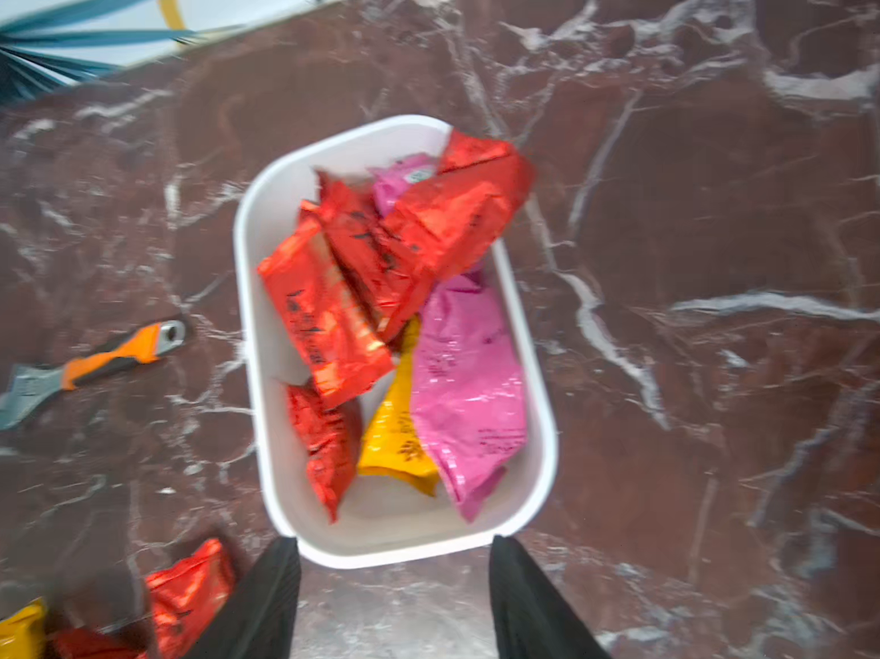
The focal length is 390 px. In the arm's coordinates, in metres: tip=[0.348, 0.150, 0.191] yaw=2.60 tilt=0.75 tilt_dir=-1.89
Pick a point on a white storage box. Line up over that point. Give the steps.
White storage box: pixel (395, 525)
Going straight down, the gripper lands at: (444, 489)
Gap right in the image ≈ -0.030 m
Gap up in the image ≈ -0.020 m
Image right, in the arm's axes = (cos(yaw), sin(yaw)) = (cos(2.60), sin(2.60)) = (-0.857, 0.516)
Image up, in the arm's axes = (-sin(yaw), cos(yaw)) = (-0.516, -0.857)
Move = gap right · image right + gap up · image up = -0.030 · (-0.857, 0.516) + (-0.020) · (-0.516, -0.857) = (0.036, 0.002) m
Target = tip + move = (0.348, 0.150) + (0.036, 0.002) = (0.384, 0.152) m
Distance to move = √(0.036² + 0.002²) = 0.036 m
Lined up to begin with (within 0.02 m)? 0.036 ≥ 0.02, so no
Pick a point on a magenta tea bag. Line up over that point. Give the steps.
Magenta tea bag: pixel (467, 371)
Going straight down, the gripper lands at: (444, 489)
Gap right in the image ≈ 0.018 m
Gap up in the image ≈ 0.061 m
Image right, in the arm's axes = (cos(yaw), sin(yaw)) = (cos(2.60), sin(2.60)) = (-0.857, 0.516)
Image up, in the arm's axes = (-sin(yaw), cos(yaw)) = (-0.516, -0.857)
Move = gap right · image right + gap up · image up = 0.018 · (-0.857, 0.516) + 0.061 · (-0.516, -0.857) = (-0.047, -0.043) m
Target = tip + move = (0.348, 0.150) + (-0.047, -0.043) = (0.301, 0.107) m
Distance to move = √((-0.047)² + (-0.043)²) = 0.064 m
Lined up to begin with (within 0.02 m)? 0.064 ≥ 0.02, so no
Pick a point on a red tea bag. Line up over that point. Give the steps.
Red tea bag: pixel (345, 354)
Going straight down, the gripper lands at: (444, 489)
Gap right in the image ≈ -0.054 m
Gap up in the image ≈ 0.075 m
Image right, in the arm's axes = (cos(yaw), sin(yaw)) = (cos(2.60), sin(2.60)) = (-0.857, 0.516)
Image up, in the arm's axes = (-sin(yaw), cos(yaw)) = (-0.516, -0.857)
Move = gap right · image right + gap up · image up = -0.054 · (-0.857, 0.516) + 0.075 · (-0.516, -0.857) = (0.008, -0.092) m
Target = tip + move = (0.348, 0.150) + (0.008, -0.092) = (0.356, 0.058) m
Distance to move = √(0.008² + (-0.092)²) = 0.092 m
Lined up to begin with (within 0.02 m)? 0.092 ≥ 0.02, so no
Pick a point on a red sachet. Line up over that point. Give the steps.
Red sachet: pixel (452, 215)
Going straight down, the gripper lands at: (444, 489)
Gap right in the image ≈ 0.014 m
Gap up in the image ≈ 0.132 m
Image right, in the arm's axes = (cos(yaw), sin(yaw)) = (cos(2.60), sin(2.60)) = (-0.857, 0.516)
Image up, in the arm's axes = (-sin(yaw), cos(yaw)) = (-0.516, -0.857)
Move = gap right · image right + gap up · image up = 0.014 · (-0.857, 0.516) + 0.132 · (-0.516, -0.857) = (-0.080, -0.106) m
Target = tip + move = (0.348, 0.150) + (-0.080, -0.106) = (0.268, 0.044) m
Distance to move = √((-0.080)² + (-0.106)²) = 0.133 m
Lined up to begin with (within 0.02 m)? 0.133 ≥ 0.02, so no
